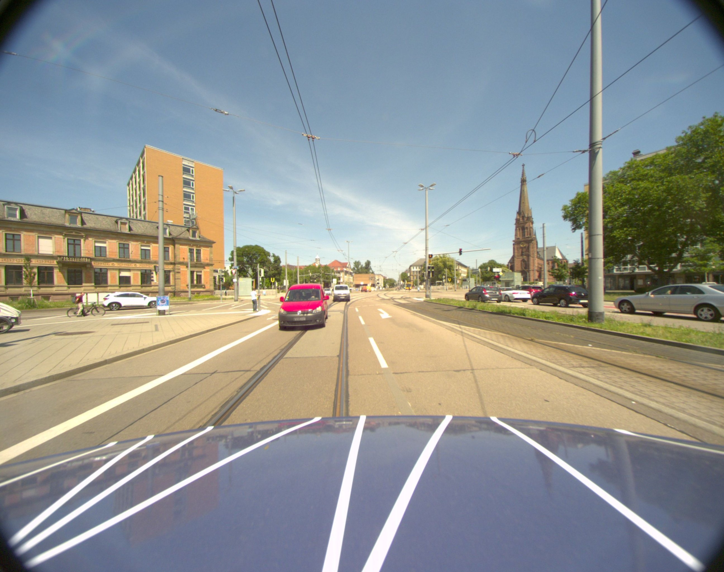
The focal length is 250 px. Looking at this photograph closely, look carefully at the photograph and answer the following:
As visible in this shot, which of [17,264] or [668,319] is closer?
[668,319]

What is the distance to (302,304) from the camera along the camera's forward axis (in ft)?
32.9

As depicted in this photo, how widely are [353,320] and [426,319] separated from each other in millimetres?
3627

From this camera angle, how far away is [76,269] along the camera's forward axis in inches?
1464

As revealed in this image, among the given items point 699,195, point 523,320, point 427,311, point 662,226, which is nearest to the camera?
point 523,320

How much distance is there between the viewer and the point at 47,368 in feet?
17.8

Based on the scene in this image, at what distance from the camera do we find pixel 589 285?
28.4ft

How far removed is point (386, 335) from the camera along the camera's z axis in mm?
8543

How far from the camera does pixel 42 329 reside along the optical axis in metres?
10.7

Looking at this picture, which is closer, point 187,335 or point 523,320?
point 187,335

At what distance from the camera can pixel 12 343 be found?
8.03 m

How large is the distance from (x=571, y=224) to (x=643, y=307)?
37.3 metres

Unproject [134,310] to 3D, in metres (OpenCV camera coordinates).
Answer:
(-20.16, 1.94, 22.40)

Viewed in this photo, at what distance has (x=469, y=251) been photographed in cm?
3153

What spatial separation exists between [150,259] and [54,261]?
10.4 meters

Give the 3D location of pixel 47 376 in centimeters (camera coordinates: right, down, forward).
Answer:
(-622, 172, 500)

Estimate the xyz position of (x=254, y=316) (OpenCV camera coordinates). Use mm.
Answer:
(-7008, 1751, 16283)

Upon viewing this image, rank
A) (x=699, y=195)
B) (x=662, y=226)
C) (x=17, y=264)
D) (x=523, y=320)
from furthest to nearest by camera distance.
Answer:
(x=17, y=264) > (x=662, y=226) > (x=699, y=195) > (x=523, y=320)

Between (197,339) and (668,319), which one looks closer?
(197,339)

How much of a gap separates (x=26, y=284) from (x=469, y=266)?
84.7 meters

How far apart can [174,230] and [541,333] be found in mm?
57527

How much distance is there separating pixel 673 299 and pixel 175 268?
5822cm

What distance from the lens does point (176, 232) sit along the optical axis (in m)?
47.0
